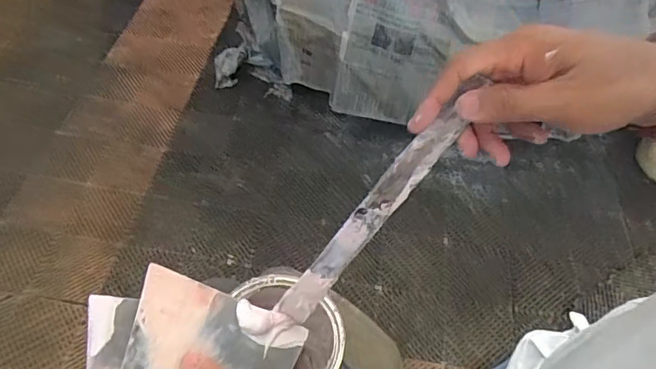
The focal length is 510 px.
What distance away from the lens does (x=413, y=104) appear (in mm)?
1635

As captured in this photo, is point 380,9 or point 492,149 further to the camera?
point 380,9

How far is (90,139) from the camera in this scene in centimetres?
191.8

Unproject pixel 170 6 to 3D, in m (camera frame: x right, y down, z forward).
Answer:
(-0.690, -0.776, 2.245)

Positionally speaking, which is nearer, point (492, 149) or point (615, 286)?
point (492, 149)

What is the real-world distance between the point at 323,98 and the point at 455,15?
68.9cm

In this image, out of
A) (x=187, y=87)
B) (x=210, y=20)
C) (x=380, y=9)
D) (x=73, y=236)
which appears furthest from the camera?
(x=210, y=20)

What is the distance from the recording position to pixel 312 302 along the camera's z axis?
1.463 feet

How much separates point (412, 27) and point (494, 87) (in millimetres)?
1178

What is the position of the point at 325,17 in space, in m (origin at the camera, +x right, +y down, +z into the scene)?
(-0.008, -0.488, 1.505)

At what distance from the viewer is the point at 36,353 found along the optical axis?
1.381 metres

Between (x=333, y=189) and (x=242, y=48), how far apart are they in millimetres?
727

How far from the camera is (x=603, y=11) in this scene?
1448mm

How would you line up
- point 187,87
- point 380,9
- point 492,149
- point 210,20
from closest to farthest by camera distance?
point 492,149, point 380,9, point 187,87, point 210,20

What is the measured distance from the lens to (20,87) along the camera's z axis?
6.429ft

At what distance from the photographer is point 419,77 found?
1544mm

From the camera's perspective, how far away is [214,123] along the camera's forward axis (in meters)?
1.897

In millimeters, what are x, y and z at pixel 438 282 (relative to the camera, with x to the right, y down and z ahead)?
(332, 296, 1546)

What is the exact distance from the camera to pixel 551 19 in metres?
1.483

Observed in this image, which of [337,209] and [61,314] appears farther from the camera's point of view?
[337,209]

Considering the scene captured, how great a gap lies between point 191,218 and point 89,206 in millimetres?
338

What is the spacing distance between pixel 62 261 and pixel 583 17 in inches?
66.80

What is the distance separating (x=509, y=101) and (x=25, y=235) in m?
1.662
